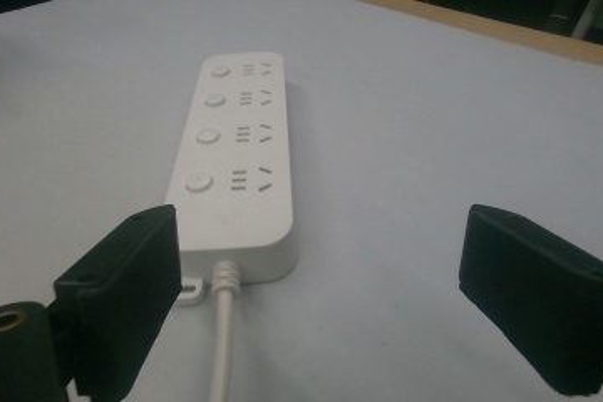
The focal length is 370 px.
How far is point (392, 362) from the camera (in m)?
0.161
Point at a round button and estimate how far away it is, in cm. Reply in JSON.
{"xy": [198, 181], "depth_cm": 19.7}
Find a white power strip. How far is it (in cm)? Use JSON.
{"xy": [230, 181], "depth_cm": 19.8}
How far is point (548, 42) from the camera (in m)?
0.375
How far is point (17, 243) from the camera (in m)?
0.216
